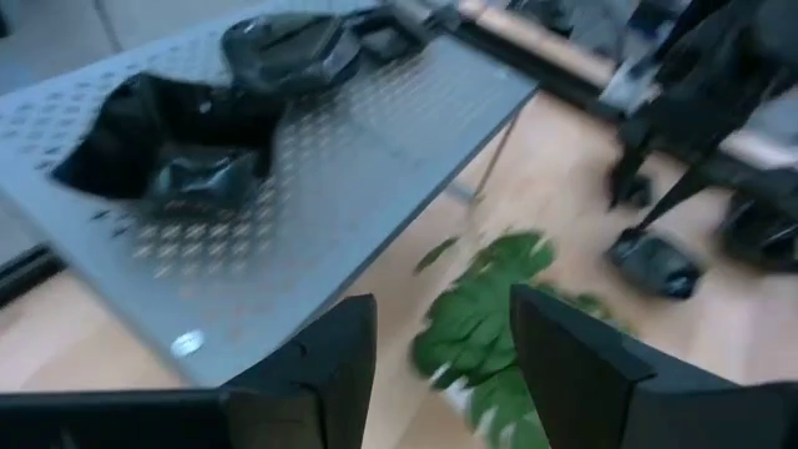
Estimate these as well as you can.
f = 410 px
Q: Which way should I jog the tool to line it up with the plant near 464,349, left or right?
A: right
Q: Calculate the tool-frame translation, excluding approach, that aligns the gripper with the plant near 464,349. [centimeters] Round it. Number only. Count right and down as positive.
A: 2, 9
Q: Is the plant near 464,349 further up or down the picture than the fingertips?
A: down
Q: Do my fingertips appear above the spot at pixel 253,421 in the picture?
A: yes
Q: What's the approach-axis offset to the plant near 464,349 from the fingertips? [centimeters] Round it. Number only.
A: 9
